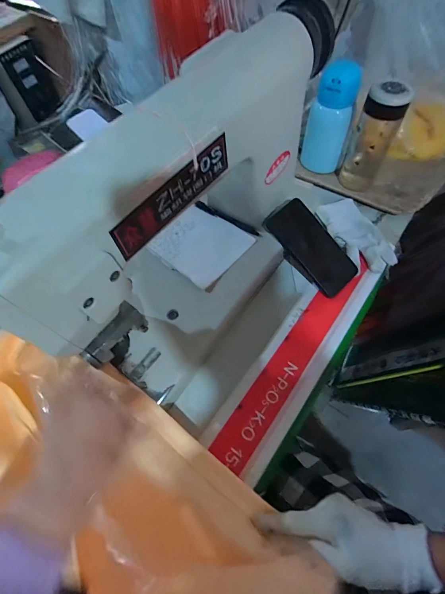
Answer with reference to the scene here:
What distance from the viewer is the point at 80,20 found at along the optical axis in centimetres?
117.6

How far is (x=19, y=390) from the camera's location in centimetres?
40.3

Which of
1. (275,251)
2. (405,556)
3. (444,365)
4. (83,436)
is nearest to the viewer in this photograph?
(83,436)

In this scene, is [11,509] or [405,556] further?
[405,556]

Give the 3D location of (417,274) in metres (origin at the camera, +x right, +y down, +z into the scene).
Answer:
(0.580, -0.067, 0.909)

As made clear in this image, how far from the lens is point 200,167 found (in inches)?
12.55

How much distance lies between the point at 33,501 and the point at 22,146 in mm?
1559

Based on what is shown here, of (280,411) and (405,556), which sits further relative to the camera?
(280,411)

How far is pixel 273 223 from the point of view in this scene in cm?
49.9

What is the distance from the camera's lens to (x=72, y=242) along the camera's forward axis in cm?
24.4

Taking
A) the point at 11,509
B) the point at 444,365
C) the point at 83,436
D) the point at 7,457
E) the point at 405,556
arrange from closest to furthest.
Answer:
the point at 11,509
the point at 83,436
the point at 405,556
the point at 7,457
the point at 444,365

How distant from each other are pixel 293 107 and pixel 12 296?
0.436 meters

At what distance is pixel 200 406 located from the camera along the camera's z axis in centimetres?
43.8

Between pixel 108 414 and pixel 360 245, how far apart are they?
474 mm

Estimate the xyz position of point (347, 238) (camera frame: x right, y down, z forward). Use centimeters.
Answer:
(22.4, -10.5, 55.0)

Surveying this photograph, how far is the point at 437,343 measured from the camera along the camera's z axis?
0.833m

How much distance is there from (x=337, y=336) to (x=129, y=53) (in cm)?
138.9

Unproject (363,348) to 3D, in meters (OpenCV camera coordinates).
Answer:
(0.490, 0.180, 1.061)

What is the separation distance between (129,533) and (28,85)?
5.655 ft

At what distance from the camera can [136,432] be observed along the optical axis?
0.374 m

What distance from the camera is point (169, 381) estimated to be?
1.365 feet

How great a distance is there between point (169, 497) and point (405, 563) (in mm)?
242
